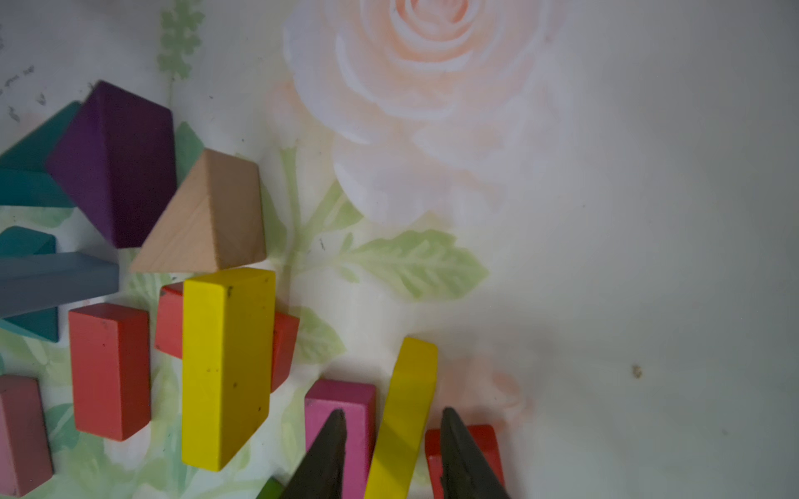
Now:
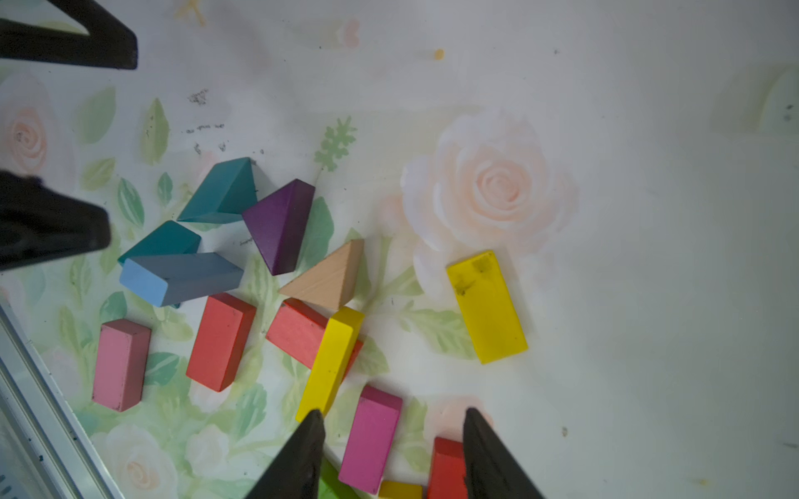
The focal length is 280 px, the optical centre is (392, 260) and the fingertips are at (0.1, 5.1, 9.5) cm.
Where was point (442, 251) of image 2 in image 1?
[373, 142]
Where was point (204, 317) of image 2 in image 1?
[73, 342]
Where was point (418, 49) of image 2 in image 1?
out of view
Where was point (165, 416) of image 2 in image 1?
[87, 486]
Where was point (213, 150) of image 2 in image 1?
[32, 108]
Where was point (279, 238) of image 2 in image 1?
[109, 188]
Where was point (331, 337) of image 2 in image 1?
[194, 314]
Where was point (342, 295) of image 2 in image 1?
[219, 246]
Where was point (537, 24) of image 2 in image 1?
out of view
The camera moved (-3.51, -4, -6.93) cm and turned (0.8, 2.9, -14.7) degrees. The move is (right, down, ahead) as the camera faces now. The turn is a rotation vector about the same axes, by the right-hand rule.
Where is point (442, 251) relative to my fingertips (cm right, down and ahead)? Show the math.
Same point in image 1: (373, 142)
Lens distortion: small
Without the rotation = (373, 142) rotated by (-0.8, -2.9, 14.7) degrees = (389, 144)
Parallax in y = 144 - 251 = -107 px
Pixels from centre = 144 - 260 = -116 px
Depth = (focal length × move down - pixels from centre × move ahead) / parallax = (280 × (-4) - (-116) × (-6.93)) / (-107) = (-1120 - 803.88) / (-107) = -1923.88 / (-107) = 18.0 cm
Right of the camera = (x - centre x) × depth / focal length = (442 - 392) × 18.0 / 280 = 3.2 cm
Down from the camera = (y - centre y) × depth / focal length = (251 - 260) × 18.0 / 280 = -0.6 cm
Offset = (right, down, depth) - fingertips = (3.2, -0.6, 18.0) - (0.1, 5.1, 9.5) = (3.1, -5.7, 8.5) cm
Between the fingers? no
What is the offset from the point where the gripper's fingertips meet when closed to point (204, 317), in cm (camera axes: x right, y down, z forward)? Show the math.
Same point in image 1: (73, 342)
Lens distortion: small
Without the rotation = (73, 342) rotated by (-0.8, -2.9, 14.7) degrees = (26, 260)
Parallax in x = 26 - 204 = -178 px
Pixels from centre = 26 - 392 = -366 px
Depth = (focal length × move right - pixels from centre × move ahead) / parallax = (280 × (-3.51) - (-366) × (-6.93)) / (-178) = (-982.8 - 2536.38) / (-178) = -3519.18 / (-178) = 19.8 cm
Right of the camera ≈ -13.3 cm
Down from the camera ≈ 3.8 cm
Offset = (right, down, depth) - fingertips = (-13.3, 3.8, 19.8) - (0.1, 5.1, 9.5) = (-13.4, -1.3, 10.3) cm
Between the fingers? no
